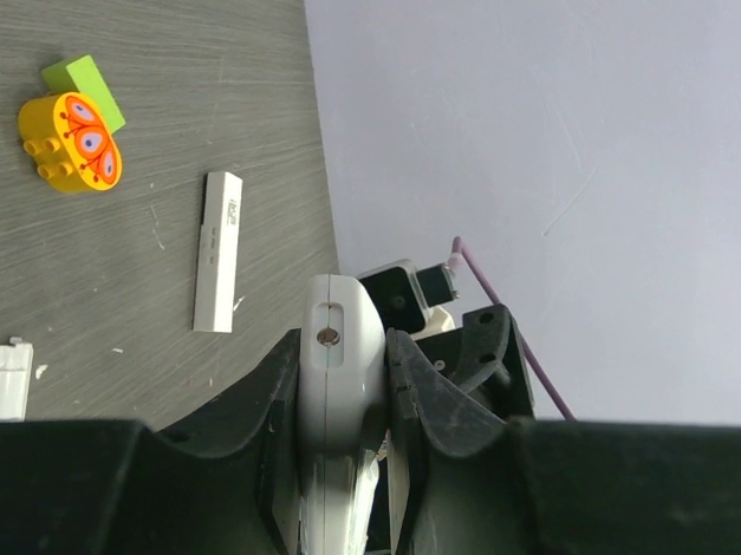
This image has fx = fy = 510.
Quick check: width of the orange-yellow toy? [centimetres]
Answer: A gripper closing on the orange-yellow toy needs an opening of about 4.8 centimeters.
I need the actual distance from the lime-green block at pixel (73,76) to the orange-yellow toy at pixel (67,138), not the on-screen one. [centimetres]
Answer: The segment joining the lime-green block at pixel (73,76) and the orange-yellow toy at pixel (67,138) has a length of 4.6 centimeters.
